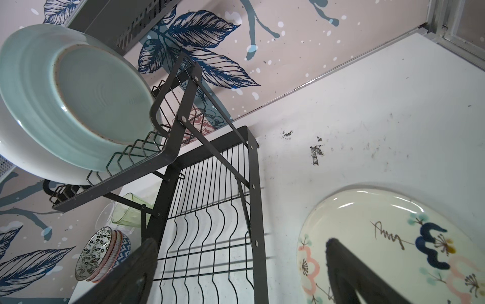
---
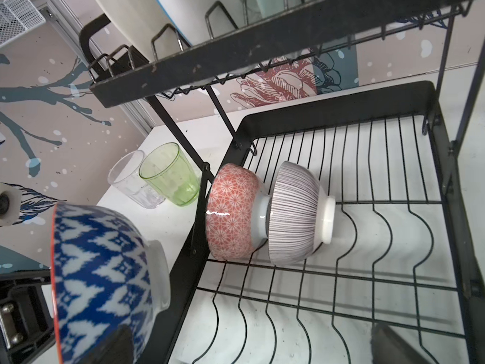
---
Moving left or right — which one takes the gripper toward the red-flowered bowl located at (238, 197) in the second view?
left
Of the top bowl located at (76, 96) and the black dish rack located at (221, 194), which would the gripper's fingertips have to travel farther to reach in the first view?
the black dish rack
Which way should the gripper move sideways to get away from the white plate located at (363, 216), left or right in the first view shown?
left
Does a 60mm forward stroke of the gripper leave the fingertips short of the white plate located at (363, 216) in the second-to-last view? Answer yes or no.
yes
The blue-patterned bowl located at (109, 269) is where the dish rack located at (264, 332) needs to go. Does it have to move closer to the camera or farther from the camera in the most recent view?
closer
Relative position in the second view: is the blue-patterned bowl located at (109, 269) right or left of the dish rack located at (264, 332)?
left
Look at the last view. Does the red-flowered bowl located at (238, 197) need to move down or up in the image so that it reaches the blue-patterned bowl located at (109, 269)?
down
